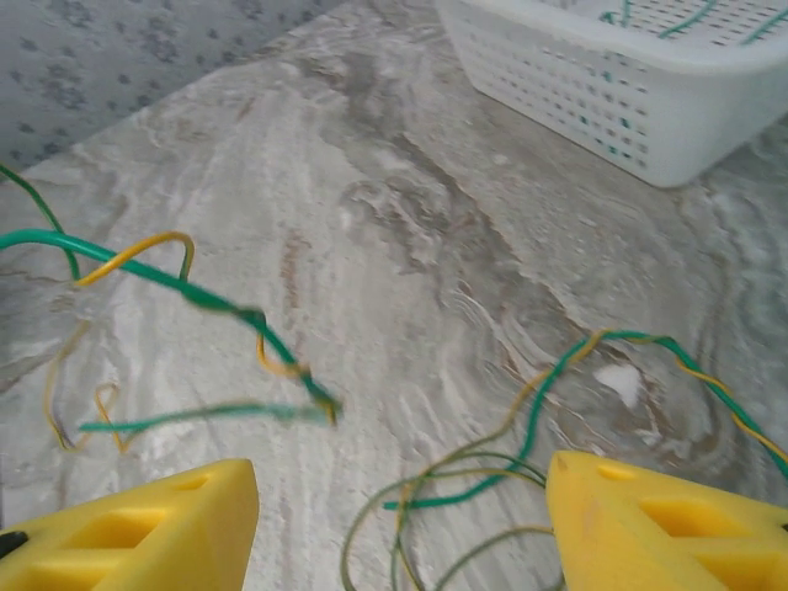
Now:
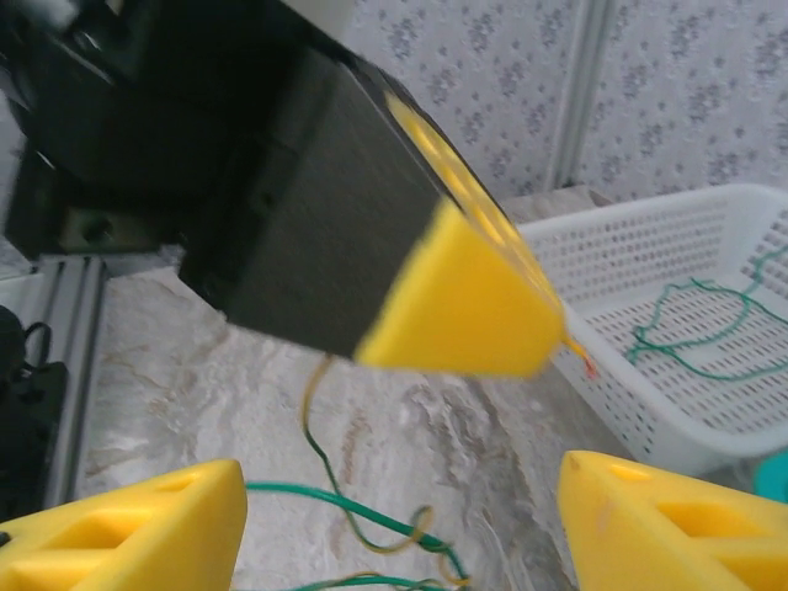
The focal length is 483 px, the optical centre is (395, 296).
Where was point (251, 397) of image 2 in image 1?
[166, 258]
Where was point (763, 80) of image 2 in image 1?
out of view
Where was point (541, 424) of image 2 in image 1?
[510, 175]
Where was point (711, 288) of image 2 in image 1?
out of view
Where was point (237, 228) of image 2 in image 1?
moved
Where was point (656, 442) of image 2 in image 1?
[652, 127]
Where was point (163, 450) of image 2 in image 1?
[78, 342]
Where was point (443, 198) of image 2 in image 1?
moved
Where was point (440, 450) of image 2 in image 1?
[395, 239]
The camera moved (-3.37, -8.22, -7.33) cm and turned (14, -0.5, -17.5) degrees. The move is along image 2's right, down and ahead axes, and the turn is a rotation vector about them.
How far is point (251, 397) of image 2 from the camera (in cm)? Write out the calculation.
Match in image 1: (166, 258)
Lens distortion: small
Without the rotation = (166, 258) rotated by (-14, 0.5, 17.5) degrees = (177, 308)
Shift in y = 308 - 397 = -89 px
Pixels from centre = 308 - 296 = 12 px
Depth = (focal length · move down - pixels from centre · move ahead) / shift = (483 · (-8.22) - 12 · (-7.33)) / (-89) = (-3970.26 - (-87.96)) / (-89) = -3882.3 / (-89) = 43.6 cm
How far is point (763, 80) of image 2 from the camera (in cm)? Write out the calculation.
Match in image 1: out of view, so can't triangulate
Depth ≈ 51.7 cm
